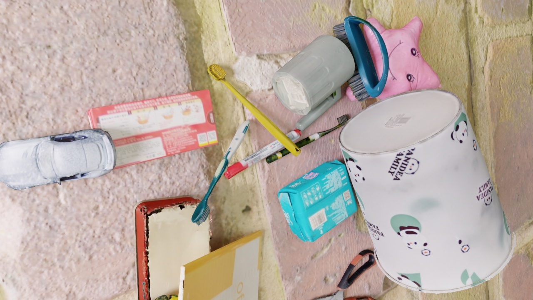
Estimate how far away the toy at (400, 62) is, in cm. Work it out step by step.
Edge pixels: (371, 17), (388, 97)
Physical size parallel to the image plane ≈ 14.8 cm
Size in pixels = √((388 - 371)² + (97 - 17)²) = 82 px
Focal length ≈ 380 px
Depth = focal length × physical size / size in pixels = 380 × 14.8 / 82 = 68.6 cm
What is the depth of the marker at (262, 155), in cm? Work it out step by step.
Edge pixels: (224, 175), (300, 131)
Physical size parallel to the image plane ≈ 13.5 cm
Size in pixels = √((300 - 224)² + (175 - 131)²) = 88 px
Depth = focal length × physical size / size in pixels = 380 × 13.5 / 88 = 58.3 cm
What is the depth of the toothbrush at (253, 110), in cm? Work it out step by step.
Edge pixels: (209, 65), (300, 152)
Physical size parallel to the image plane ≈ 18.5 cm
Size in pixels = √((300 - 209)² + (152 - 65)²) = 126 px
Depth = focal length × physical size / size in pixels = 380 × 18.5 / 126 = 55.8 cm
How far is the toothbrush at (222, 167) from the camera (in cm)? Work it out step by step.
Edge pixels: (248, 120), (196, 224)
Physical size parallel to the image plane ≈ 15.6 cm
Size in pixels = √((248 - 196)² + (224 - 120)²) = 116 px
Depth = focal length × physical size / size in pixels = 380 × 15.6 / 116 = 51.1 cm
